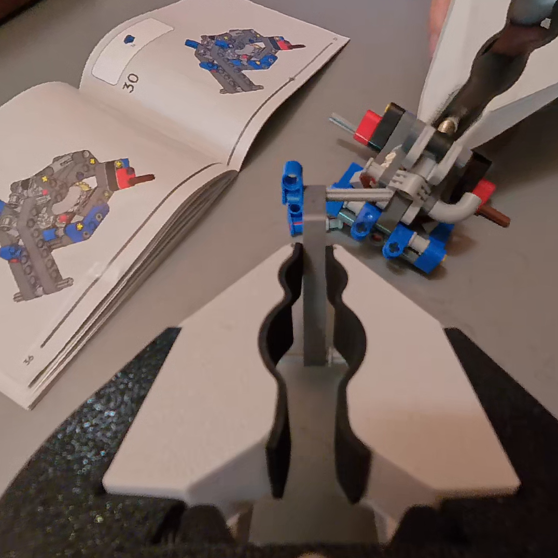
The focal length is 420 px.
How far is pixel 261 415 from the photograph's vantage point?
0.247 ft

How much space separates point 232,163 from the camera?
217 mm

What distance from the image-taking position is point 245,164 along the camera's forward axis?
0.22 metres

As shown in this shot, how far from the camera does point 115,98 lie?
234 mm

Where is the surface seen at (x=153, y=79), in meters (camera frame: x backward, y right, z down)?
(-0.230, -0.065, -0.104)

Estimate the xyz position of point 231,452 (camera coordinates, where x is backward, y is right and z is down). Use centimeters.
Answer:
(-6.9, -0.8, 2.9)

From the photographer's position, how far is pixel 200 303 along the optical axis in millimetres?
181

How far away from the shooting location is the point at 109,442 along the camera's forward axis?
73 mm

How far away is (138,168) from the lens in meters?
0.20

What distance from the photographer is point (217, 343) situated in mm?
93

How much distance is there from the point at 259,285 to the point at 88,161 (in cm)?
12.9

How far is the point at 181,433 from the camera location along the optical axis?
0.07 metres

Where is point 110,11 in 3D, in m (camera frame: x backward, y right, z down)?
(-0.281, -0.105, -0.168)
